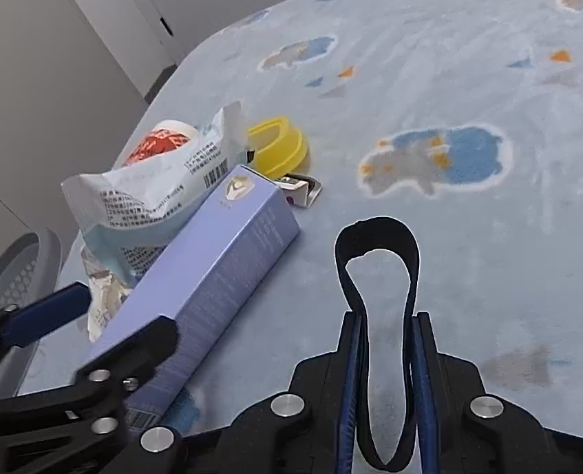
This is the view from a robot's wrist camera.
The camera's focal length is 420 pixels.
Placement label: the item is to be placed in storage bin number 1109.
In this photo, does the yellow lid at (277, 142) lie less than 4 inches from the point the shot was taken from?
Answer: no
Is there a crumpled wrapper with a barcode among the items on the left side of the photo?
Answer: Yes, a crumpled wrapper with a barcode is visible there.
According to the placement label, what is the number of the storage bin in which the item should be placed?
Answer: The item should be placed in storage bin number 1109.
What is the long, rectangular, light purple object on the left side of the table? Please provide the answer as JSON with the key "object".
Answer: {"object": "box"}
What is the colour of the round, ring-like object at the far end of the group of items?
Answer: The round, ring-like object is yellow.
